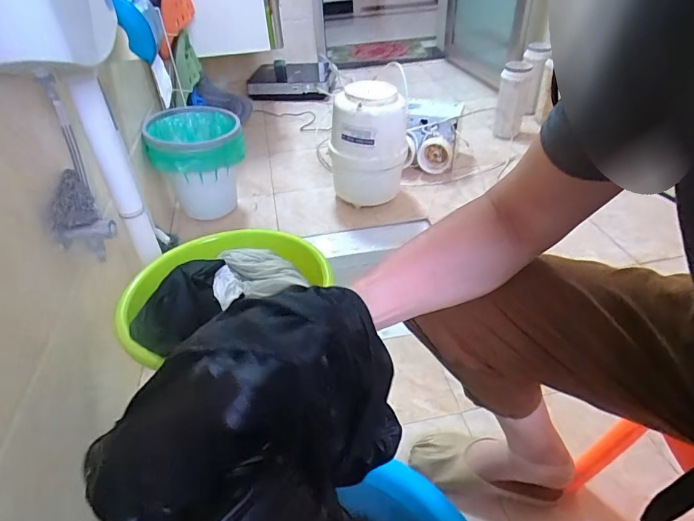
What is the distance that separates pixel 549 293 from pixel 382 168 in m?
0.869

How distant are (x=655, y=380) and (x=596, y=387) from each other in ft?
0.176

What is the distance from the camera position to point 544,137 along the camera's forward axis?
1.099 ft

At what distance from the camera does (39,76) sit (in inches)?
23.27

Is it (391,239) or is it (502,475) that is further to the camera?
(391,239)

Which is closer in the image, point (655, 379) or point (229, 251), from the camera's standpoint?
point (655, 379)

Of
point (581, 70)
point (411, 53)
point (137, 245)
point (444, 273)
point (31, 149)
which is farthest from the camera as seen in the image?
point (411, 53)

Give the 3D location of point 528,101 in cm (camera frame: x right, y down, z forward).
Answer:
(71.1, -62.3, 171.1)

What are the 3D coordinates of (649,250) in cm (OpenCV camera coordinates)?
(77.8, -2.5, 112.4)

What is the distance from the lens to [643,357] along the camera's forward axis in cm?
43.3

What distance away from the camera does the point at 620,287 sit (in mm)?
443

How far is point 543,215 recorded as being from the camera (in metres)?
0.385

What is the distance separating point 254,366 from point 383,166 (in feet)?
3.418

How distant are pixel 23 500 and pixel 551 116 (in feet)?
2.292

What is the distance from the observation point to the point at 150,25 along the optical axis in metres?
0.940

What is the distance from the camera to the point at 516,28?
5.935ft

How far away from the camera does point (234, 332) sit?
302 mm

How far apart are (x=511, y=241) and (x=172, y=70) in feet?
4.107

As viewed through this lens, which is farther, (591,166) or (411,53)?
(411,53)

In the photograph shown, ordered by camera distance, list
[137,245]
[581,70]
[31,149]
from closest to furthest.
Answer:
[581,70] → [31,149] → [137,245]

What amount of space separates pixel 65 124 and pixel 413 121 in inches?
42.19

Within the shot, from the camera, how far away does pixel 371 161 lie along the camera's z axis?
122.8 centimetres

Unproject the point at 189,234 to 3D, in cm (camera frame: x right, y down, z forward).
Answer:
(-45.5, -7.5, 126.0)
